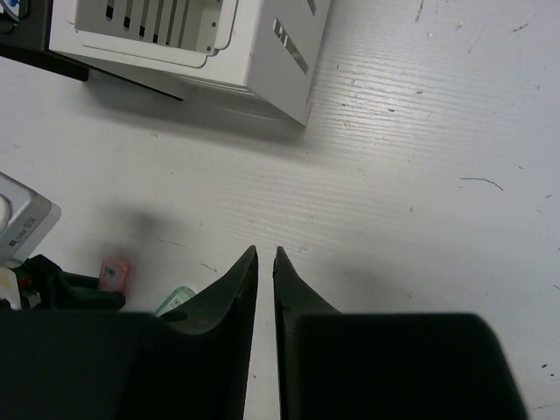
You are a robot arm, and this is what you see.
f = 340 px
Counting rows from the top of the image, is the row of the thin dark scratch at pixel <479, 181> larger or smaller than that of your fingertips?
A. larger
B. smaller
B
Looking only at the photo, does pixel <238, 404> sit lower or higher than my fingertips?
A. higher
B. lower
B
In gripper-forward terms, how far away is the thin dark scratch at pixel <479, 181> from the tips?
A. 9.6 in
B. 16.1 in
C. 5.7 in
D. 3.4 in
D
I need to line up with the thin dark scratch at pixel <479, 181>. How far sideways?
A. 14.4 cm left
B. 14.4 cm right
B
